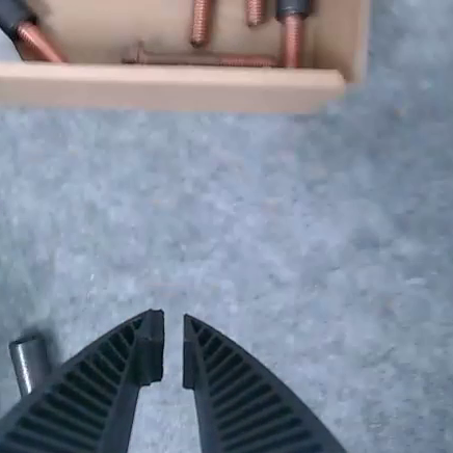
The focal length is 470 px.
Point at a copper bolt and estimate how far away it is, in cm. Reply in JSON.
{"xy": [137, 54], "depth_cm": 24.1}
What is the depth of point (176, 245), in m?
0.249
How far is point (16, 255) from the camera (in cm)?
25.3
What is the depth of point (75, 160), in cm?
24.6
